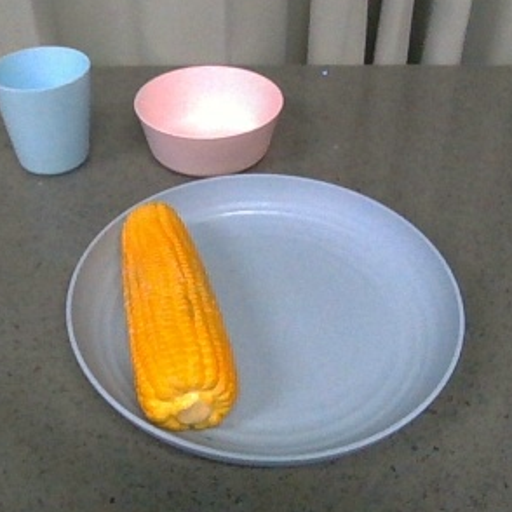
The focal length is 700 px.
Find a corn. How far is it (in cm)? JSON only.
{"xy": [187, 385], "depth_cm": 32.8}
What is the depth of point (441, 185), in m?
0.533
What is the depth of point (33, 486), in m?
0.328
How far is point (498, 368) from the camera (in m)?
0.385
